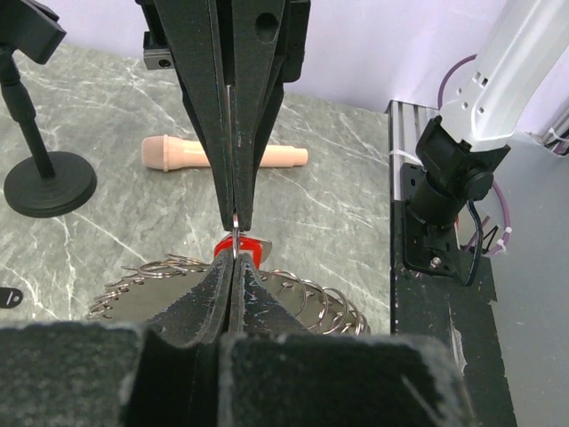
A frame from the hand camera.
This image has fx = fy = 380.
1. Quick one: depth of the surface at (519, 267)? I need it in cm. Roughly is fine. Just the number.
52
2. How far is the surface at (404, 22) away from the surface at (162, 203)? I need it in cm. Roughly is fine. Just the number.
49
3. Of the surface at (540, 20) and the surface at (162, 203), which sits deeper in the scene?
surface at (162, 203)
